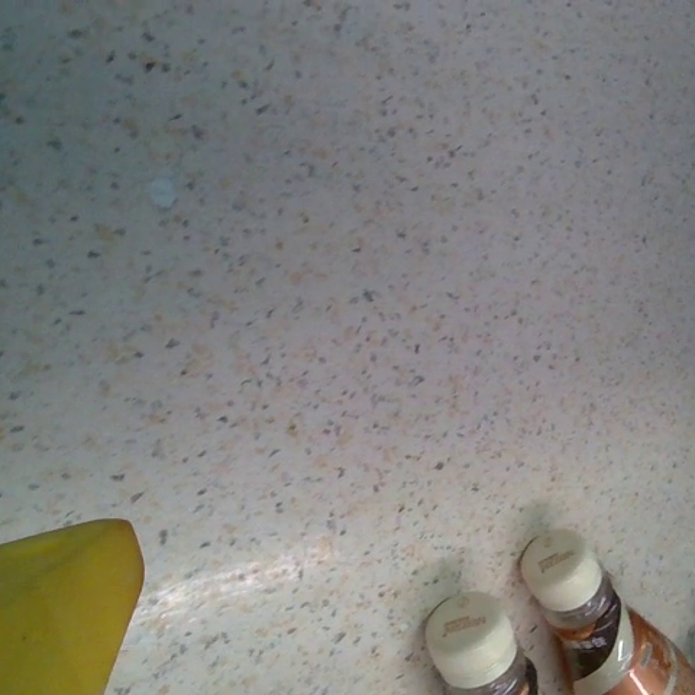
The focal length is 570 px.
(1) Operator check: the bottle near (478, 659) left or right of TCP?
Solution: Right
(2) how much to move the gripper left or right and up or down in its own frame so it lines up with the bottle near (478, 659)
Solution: Right: 2.2 cm / down: 11.6 cm
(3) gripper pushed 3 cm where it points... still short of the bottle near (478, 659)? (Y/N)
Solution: Y
